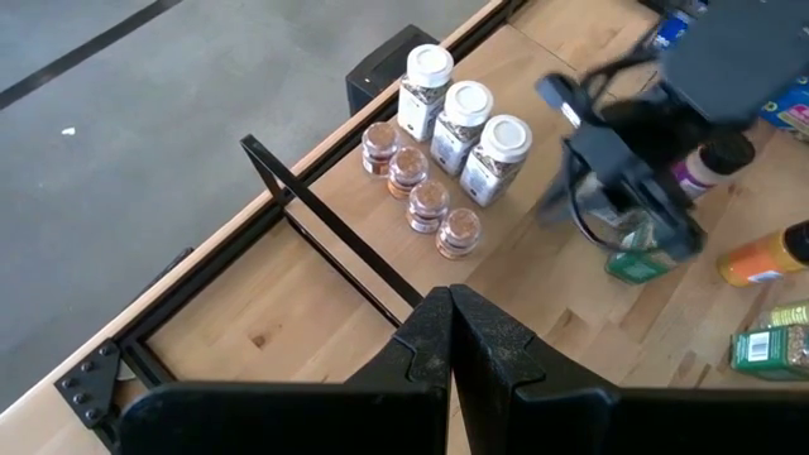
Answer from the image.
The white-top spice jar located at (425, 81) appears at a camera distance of 16 inches.
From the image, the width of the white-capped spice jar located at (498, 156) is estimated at 2 inches.
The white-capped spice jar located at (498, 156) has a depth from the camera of 15 inches.
